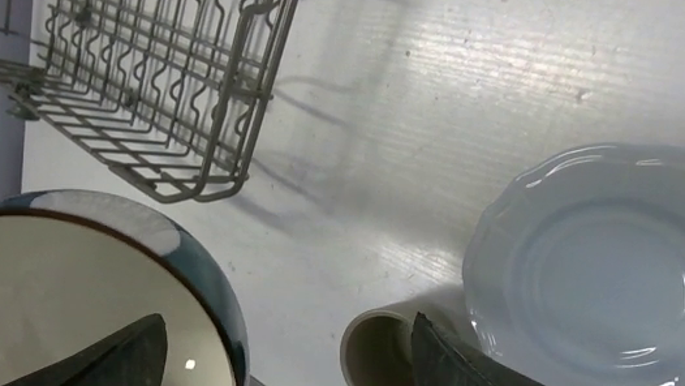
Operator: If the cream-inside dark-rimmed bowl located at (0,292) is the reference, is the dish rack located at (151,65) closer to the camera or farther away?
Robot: Farther.
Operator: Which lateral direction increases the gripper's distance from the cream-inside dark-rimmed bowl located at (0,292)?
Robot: Right.
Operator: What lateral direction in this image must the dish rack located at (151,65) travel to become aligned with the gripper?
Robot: Right.
